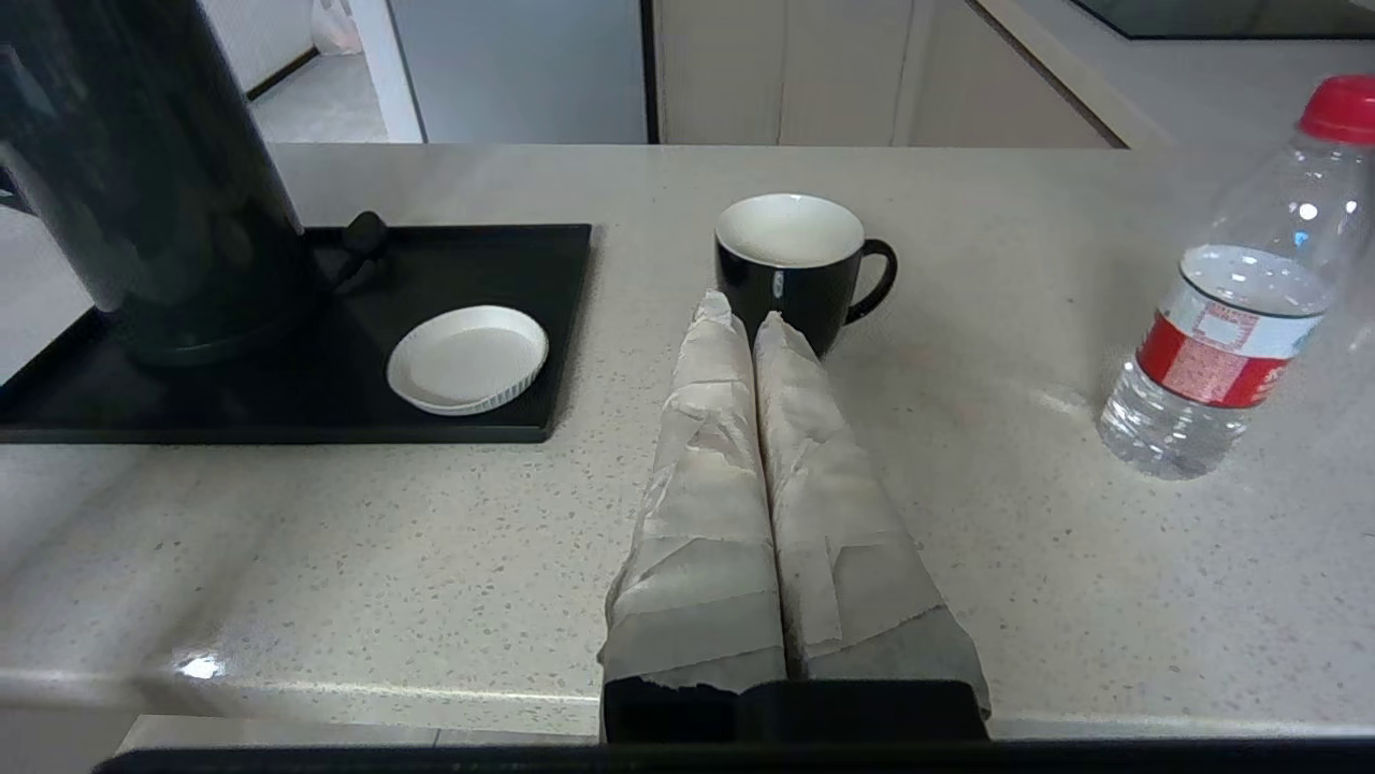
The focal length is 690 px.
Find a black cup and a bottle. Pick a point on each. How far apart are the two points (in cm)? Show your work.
Black cup: at (795, 245), depth ≈ 46.9 cm
Bottle: at (1262, 270), depth ≈ 32.0 cm
Gap across the image ≈ 20.1 cm
Depth gap = 46.9 - 32.0 = 14.9 cm
Straight-line distance = √(gap across the image² + depth gap²) = √(20.1² + 14.9²) = 25.0 cm
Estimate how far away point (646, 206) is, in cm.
62.0
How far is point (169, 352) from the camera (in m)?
0.460
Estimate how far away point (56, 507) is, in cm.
38.2
